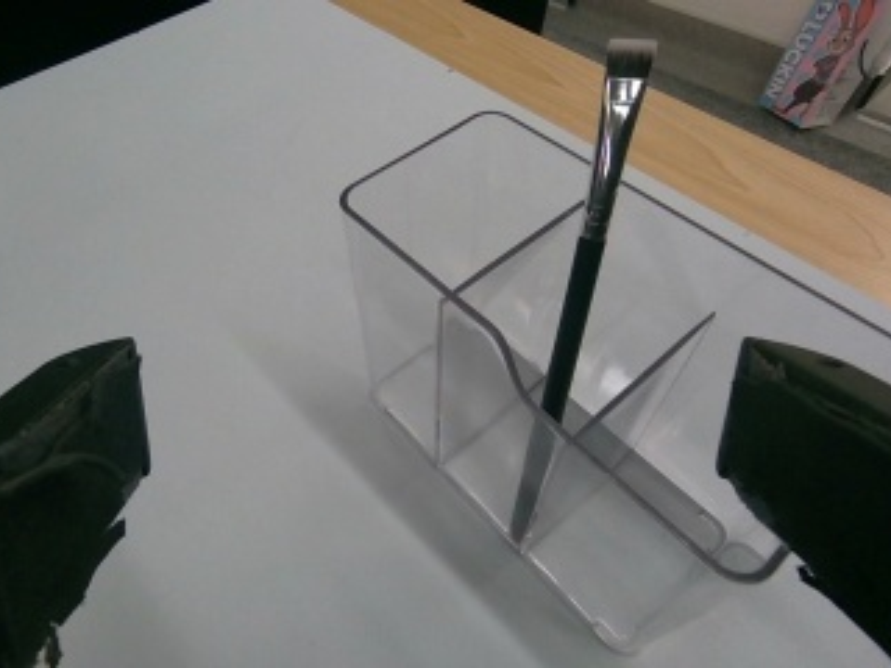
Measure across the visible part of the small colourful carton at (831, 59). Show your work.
Real size ≈ 15.7 cm
Endpoints: (794, 39), (863, 76)
Size in the image = √((863 - 794)² + (76 - 39)²) = 78 px
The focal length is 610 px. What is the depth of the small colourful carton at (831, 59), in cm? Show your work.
Depth = focal length · real size / size in the image = 610 · 15.7 / 78 = 122.8 cm
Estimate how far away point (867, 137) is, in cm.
127.4
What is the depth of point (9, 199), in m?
0.33
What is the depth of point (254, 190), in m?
0.32
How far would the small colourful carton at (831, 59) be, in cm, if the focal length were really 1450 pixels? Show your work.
Depth = focal length · real size / size in the image = 1450 · 15.7 / 78 = 291.9 cm
